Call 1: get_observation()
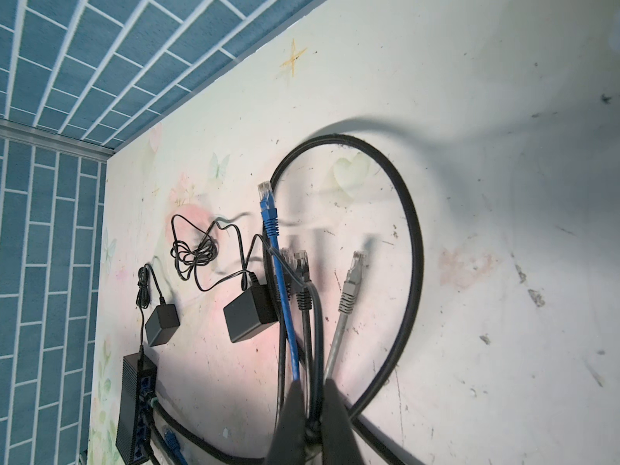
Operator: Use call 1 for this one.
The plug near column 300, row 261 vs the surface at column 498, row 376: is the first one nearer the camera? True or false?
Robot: false
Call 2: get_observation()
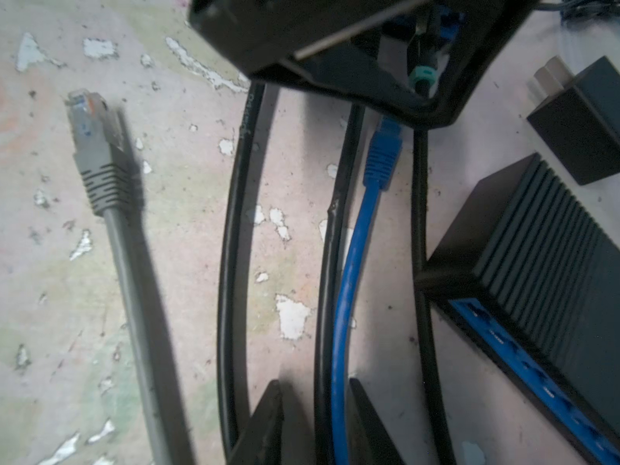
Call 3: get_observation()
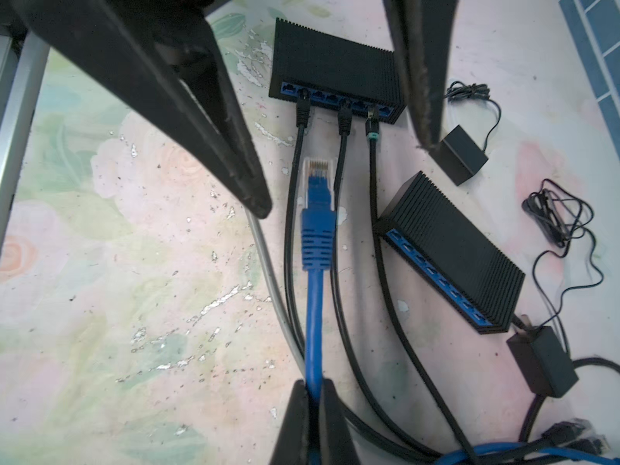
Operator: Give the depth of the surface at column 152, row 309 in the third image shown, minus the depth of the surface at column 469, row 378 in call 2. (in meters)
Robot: 0.077 metres
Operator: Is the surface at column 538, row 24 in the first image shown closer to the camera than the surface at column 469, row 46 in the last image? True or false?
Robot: true
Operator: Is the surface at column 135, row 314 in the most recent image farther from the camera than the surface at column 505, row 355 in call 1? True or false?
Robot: true
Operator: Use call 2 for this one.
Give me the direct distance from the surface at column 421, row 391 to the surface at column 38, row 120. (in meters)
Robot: around 0.182 metres
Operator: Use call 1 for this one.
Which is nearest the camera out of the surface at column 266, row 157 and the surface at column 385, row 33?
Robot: the surface at column 385, row 33
